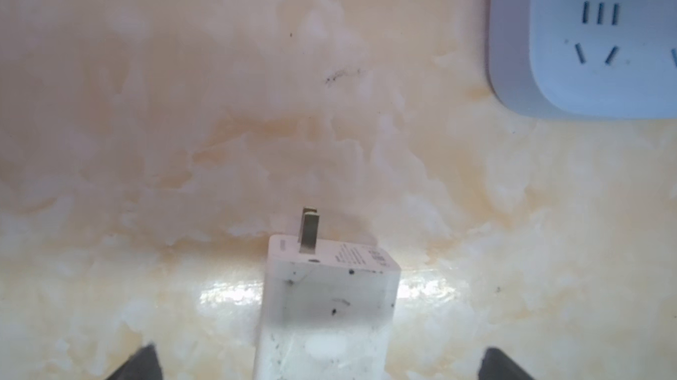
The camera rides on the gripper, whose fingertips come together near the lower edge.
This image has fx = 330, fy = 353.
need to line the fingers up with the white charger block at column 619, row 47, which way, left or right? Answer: Right for the white charger block at column 619, row 47.
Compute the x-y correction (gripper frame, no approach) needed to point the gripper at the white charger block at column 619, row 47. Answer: Move 0.120 meters right and 0.072 meters up.
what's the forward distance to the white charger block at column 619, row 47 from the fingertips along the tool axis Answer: Approximately 0.075 meters.
